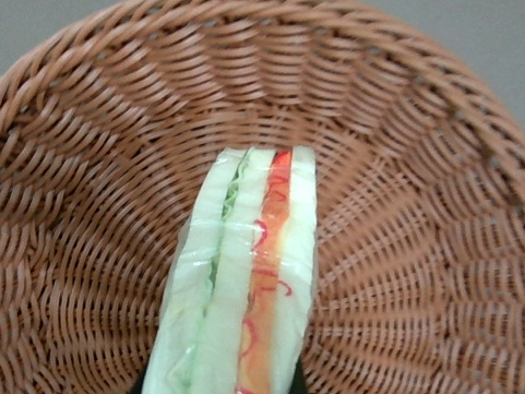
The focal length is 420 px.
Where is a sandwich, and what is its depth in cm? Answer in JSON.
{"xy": [246, 289], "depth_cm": 14.6}
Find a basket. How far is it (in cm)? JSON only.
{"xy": [430, 246], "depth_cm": 22.5}
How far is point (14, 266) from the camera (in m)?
0.212
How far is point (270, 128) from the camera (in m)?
0.218
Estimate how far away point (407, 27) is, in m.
0.170
